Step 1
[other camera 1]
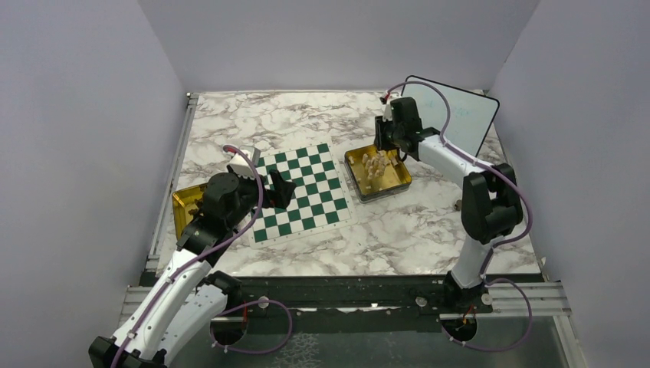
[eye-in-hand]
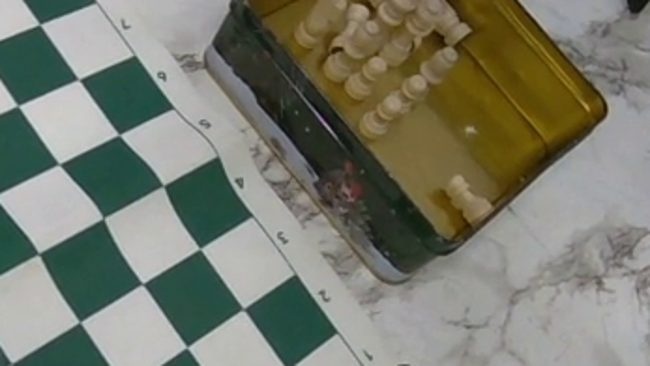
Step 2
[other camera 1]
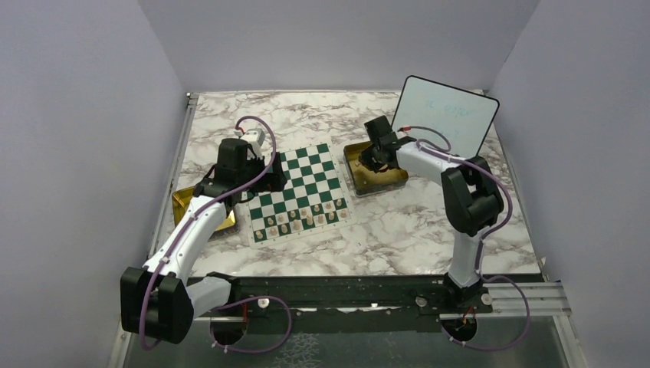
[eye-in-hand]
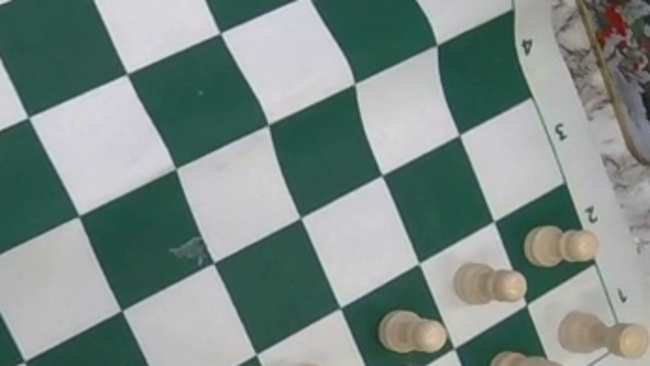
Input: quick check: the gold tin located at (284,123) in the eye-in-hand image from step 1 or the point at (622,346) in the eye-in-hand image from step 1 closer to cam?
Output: gold tin located at (284,123) in the eye-in-hand image from step 1
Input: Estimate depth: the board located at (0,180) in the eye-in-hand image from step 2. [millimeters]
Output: 254
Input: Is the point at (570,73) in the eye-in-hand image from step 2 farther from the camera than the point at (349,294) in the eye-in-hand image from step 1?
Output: no
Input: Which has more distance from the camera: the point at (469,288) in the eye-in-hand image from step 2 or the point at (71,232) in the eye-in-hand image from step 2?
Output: point at (469,288) in the eye-in-hand image from step 2
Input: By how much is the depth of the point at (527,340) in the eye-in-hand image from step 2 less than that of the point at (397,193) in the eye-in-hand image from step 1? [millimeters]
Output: 68
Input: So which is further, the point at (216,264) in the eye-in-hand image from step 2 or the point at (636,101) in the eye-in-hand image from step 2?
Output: point at (636,101) in the eye-in-hand image from step 2
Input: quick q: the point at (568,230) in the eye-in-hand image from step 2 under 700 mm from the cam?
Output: yes
